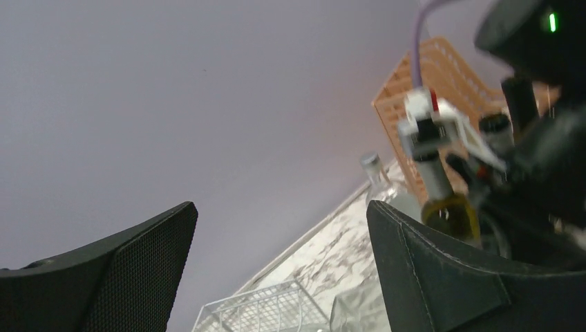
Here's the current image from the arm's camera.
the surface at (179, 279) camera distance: 12.9 centimeters
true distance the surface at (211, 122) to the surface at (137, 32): 22.4 centimeters
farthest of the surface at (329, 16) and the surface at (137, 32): the surface at (329, 16)
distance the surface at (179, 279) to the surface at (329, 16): 76.7 centimeters
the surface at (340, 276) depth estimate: 64.5 centimeters
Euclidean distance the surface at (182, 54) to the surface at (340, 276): 57.9 centimeters
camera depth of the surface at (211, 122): 68.1 centimeters
